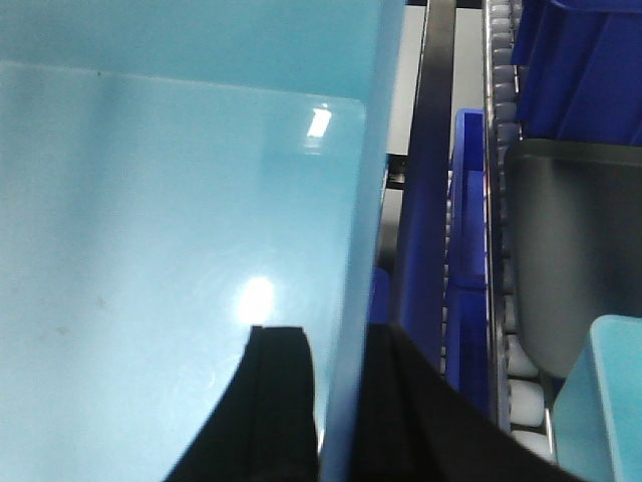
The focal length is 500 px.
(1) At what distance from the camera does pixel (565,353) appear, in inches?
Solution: 14.7
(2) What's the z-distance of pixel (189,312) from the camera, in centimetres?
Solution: 20.4
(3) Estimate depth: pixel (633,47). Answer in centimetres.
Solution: 41.8
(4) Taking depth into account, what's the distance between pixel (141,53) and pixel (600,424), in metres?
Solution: 0.286
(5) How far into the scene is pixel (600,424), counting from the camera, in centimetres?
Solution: 25.5
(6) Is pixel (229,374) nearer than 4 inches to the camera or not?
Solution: No
